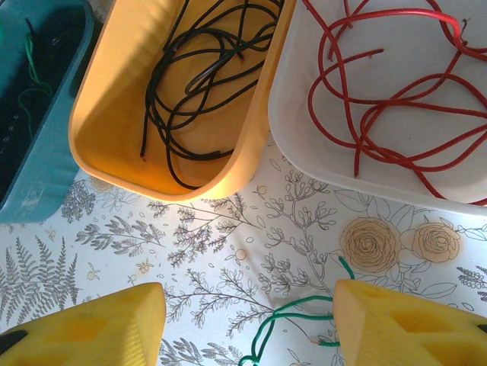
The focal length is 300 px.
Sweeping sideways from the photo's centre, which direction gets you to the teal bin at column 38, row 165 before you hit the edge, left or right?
Left
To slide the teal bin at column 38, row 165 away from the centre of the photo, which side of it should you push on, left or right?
Right
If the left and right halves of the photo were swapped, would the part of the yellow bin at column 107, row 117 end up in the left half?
No
